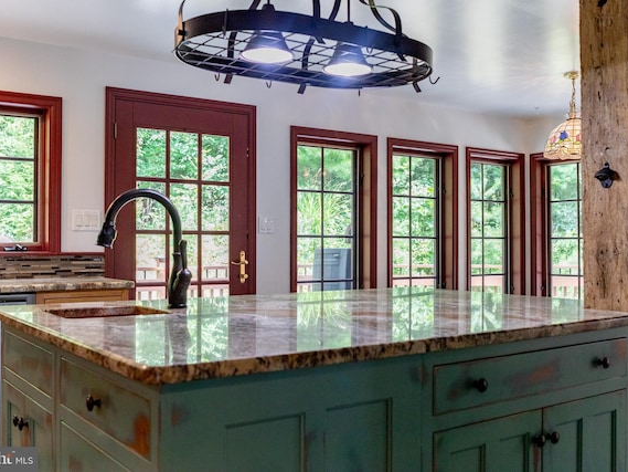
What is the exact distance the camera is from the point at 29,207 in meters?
3.81

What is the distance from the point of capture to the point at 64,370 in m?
1.54

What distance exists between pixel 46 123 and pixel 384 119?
8.35 ft

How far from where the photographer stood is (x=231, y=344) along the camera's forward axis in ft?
4.55

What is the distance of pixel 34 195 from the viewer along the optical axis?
3824 millimetres

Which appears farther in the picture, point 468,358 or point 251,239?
point 251,239

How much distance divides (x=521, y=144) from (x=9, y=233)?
451 centimetres

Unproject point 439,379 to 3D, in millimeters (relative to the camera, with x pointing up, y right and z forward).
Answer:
(-343, 301, 1542)

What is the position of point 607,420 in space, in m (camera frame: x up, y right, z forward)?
(-0.57, 0.91, 1.99)

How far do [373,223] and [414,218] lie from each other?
57 centimetres

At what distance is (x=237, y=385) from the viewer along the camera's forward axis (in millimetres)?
1234

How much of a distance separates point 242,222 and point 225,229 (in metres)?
0.13

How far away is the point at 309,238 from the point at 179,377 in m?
3.74

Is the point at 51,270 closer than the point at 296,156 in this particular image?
Yes

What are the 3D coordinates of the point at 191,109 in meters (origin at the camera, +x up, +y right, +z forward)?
(0.83, -0.80, 4.24)

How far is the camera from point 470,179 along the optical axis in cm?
578

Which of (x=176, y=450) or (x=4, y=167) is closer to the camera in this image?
(x=176, y=450)

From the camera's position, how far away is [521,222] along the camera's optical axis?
242 inches

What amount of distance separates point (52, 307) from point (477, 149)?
4457 millimetres

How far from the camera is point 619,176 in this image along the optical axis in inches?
89.8

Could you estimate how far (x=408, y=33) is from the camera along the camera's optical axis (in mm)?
3572

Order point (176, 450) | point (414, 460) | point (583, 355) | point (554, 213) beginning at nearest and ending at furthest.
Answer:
point (176, 450) < point (414, 460) < point (583, 355) < point (554, 213)

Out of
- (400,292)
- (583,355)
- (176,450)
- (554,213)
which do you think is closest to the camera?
(176,450)
